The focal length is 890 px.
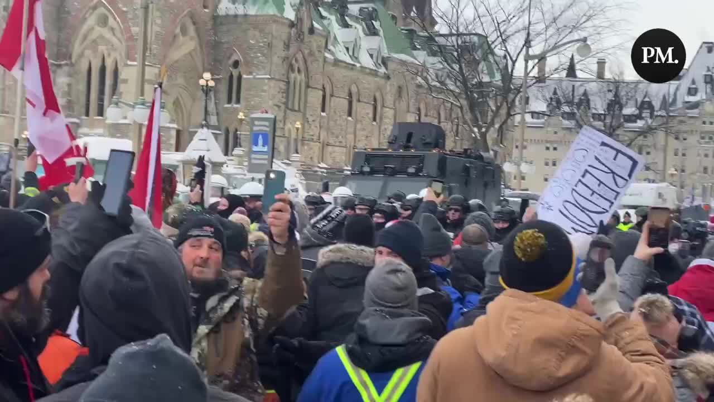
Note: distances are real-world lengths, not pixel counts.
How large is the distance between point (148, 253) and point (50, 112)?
14.7 feet

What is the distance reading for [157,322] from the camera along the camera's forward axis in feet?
8.61

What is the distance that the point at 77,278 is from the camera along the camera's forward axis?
146 inches

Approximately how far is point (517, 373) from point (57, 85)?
44.0 metres

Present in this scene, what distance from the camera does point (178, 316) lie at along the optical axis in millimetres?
2689

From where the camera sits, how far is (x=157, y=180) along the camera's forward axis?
6.36 m

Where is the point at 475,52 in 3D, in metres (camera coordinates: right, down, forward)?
(3.62, -4.54, 27.31)

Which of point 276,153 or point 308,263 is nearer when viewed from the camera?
point 308,263

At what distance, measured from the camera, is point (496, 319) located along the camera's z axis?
279 centimetres

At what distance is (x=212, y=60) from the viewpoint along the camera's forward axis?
50281 millimetres

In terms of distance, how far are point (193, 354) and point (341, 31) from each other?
63.2 m

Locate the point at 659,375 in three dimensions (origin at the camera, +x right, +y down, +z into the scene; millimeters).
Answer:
(966, 557, 2855)

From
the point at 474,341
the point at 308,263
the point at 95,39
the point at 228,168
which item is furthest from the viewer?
the point at 95,39

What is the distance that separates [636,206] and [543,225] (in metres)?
26.6

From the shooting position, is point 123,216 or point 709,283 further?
point 709,283

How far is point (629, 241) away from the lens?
661 cm

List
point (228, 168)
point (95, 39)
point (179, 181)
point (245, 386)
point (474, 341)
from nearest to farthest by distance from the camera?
point (474, 341), point (245, 386), point (179, 181), point (228, 168), point (95, 39)

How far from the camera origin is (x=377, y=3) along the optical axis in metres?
78.6

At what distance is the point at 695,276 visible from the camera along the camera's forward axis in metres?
5.24

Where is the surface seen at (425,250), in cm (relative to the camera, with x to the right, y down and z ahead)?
(47, 34, 620)

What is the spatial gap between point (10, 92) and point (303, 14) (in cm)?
1884

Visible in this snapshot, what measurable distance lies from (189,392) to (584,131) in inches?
201

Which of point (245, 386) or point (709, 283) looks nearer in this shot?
point (245, 386)
